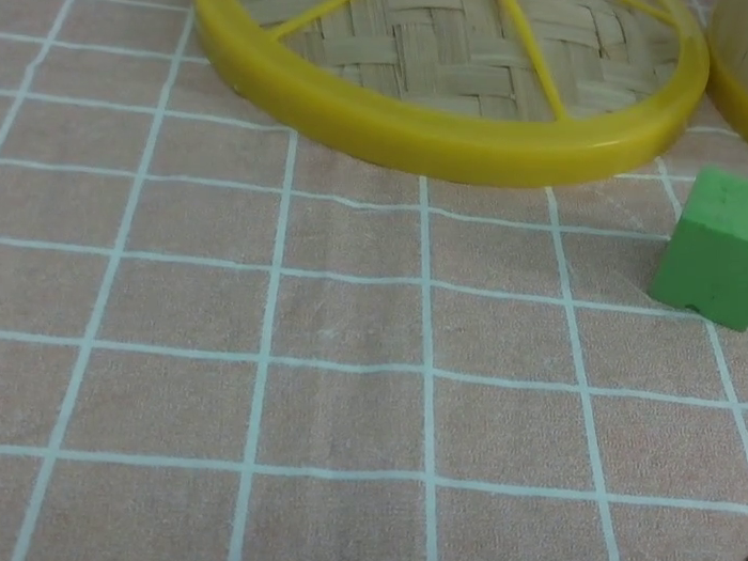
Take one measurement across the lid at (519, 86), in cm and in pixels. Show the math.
Real size ≈ 21.0 cm
Edge pixels: (229, 86), (704, 86)
Size in the image = 704 - 229 = 475 px
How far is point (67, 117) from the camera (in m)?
0.372
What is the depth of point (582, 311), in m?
0.341
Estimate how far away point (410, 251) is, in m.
0.349
